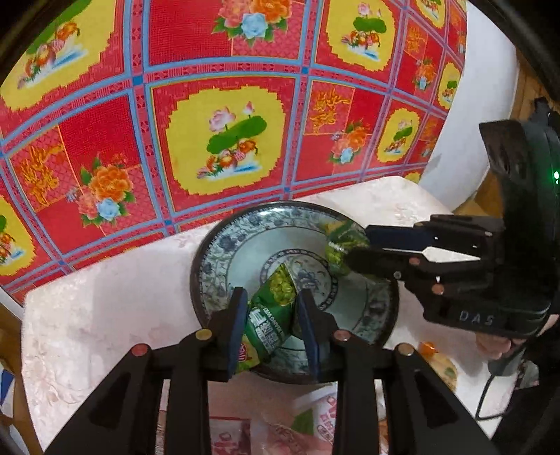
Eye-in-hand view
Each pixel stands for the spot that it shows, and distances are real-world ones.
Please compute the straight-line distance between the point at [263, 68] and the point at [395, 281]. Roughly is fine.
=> Around 0.22 m, point to point.
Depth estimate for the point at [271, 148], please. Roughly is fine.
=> 0.21 m or so.
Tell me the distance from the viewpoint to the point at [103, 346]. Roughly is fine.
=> Roughly 0.12 m.
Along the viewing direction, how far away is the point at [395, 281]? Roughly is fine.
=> Close to 0.16 m.
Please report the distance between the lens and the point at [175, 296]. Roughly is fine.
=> The depth is 0.16 m.
